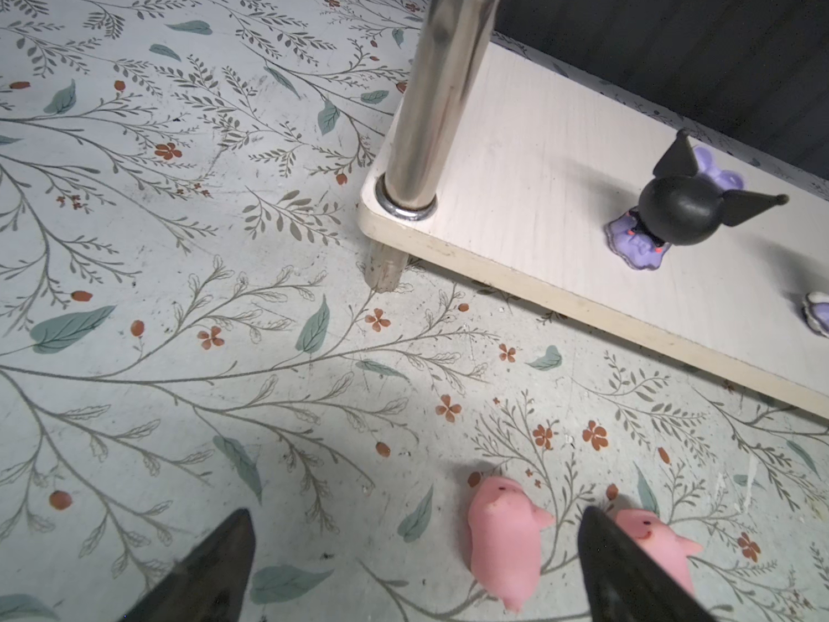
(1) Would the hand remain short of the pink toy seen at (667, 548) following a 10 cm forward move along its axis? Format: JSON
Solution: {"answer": false}
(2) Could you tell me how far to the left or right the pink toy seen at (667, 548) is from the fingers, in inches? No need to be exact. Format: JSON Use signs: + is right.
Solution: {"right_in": 5}
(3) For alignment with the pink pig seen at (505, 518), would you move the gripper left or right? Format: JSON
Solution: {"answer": "right"}
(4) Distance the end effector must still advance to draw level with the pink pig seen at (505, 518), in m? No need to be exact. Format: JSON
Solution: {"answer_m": 0.05}
